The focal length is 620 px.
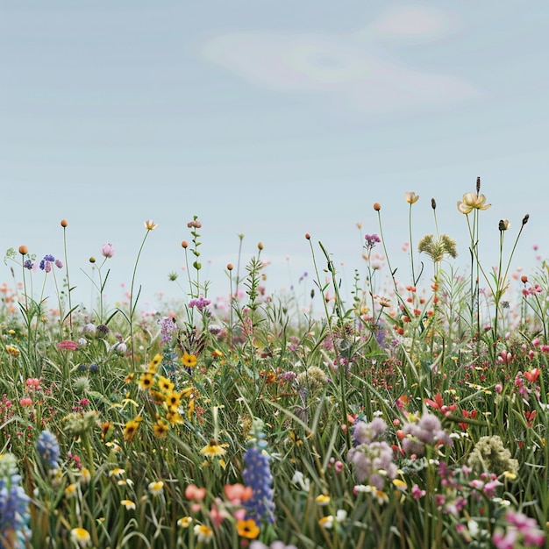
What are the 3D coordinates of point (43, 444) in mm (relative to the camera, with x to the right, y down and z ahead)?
(-724, 532, 1928)

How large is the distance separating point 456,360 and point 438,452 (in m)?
1.73

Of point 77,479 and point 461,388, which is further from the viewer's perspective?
point 461,388

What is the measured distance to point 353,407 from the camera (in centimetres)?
305

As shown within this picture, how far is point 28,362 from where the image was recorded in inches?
156

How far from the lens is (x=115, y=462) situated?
2.56m

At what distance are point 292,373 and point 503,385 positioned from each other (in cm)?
116

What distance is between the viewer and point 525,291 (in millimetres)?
4578

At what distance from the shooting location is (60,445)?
2.96 m

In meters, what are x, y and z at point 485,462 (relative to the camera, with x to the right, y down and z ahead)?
(0.74, 0.66, 2.16)

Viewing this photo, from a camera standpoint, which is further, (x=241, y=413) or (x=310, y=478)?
(x=241, y=413)

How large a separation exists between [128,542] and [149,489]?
0.21 meters

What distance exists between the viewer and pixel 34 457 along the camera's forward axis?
9.45ft

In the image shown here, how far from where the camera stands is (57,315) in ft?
22.2

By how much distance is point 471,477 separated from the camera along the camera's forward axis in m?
2.31

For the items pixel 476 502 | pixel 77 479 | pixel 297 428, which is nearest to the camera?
pixel 476 502

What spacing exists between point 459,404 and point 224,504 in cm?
226

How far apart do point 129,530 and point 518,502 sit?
1480 millimetres

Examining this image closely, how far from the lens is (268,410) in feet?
11.2

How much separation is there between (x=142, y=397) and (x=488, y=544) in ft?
6.43

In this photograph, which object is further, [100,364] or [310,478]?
[100,364]

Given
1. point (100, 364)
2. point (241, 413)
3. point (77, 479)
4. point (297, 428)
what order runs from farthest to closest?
point (100, 364)
point (241, 413)
point (297, 428)
point (77, 479)

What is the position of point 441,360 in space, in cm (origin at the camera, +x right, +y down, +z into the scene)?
(90, 46, 332)
